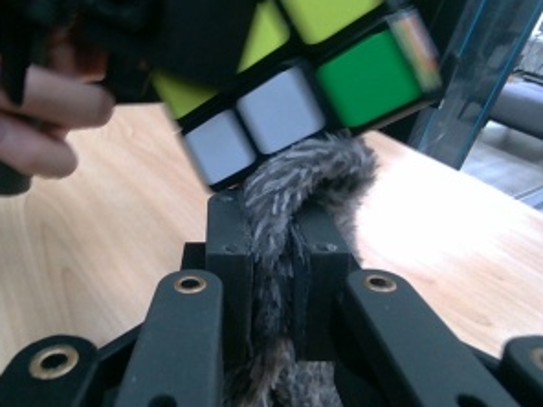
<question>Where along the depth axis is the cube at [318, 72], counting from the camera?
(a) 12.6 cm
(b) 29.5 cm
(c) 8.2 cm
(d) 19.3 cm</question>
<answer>(c) 8.2 cm</answer>
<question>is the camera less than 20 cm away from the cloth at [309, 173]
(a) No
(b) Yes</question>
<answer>(b) Yes</answer>
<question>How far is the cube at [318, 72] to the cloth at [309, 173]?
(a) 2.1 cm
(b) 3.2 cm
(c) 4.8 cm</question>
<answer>(a) 2.1 cm</answer>
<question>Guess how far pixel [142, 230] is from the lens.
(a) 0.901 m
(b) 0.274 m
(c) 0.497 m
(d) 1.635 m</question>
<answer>(b) 0.274 m</answer>
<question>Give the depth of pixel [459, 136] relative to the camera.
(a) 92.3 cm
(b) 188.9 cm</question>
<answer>(b) 188.9 cm</answer>
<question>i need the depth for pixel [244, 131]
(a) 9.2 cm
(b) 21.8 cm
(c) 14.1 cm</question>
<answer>(a) 9.2 cm</answer>
